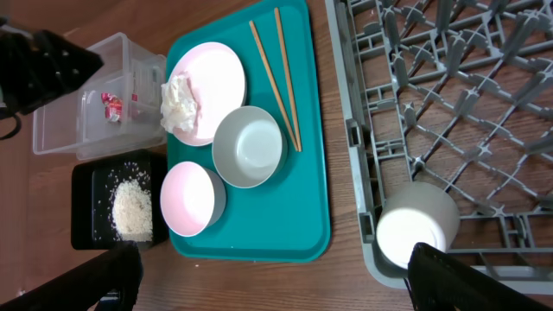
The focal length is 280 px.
Centering the tool tip on the small white cup calls for a sideways translation of 12.1 cm right.
The picture puts the small white cup at a depth of 23.6 cm.
